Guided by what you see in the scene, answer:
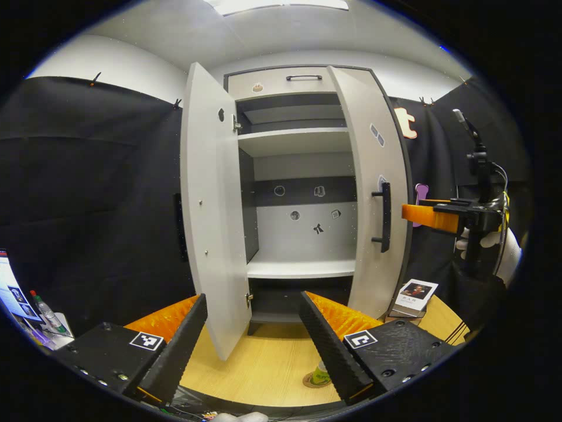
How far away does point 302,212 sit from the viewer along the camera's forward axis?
2.465 ft

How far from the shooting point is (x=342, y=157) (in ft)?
2.336

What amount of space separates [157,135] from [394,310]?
1.457m

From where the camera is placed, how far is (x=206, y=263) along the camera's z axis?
284 mm

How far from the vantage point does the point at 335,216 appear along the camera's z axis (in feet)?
2.440

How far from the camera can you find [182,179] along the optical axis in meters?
0.242

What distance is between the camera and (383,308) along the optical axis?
0.439m

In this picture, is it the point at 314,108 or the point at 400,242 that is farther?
the point at 314,108

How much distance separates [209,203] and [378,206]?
1.080 ft

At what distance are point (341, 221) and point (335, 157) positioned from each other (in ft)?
0.963

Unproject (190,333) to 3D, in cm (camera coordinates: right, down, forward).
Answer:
(-5.4, 8.9, 8.6)

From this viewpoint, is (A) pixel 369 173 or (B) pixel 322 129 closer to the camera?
(A) pixel 369 173

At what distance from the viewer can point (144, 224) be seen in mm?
757

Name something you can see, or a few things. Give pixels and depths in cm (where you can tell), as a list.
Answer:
- wooden table [265,366]
- small box [416,296]
- round coaster [308,381]
- cabinet [297,176]: 73.5 cm

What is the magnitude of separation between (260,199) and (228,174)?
35.7cm

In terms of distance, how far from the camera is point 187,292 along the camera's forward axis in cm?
99.5

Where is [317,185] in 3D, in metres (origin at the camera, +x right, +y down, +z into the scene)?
(0.143, -0.113, 0.734)

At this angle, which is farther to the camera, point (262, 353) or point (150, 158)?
point (150, 158)
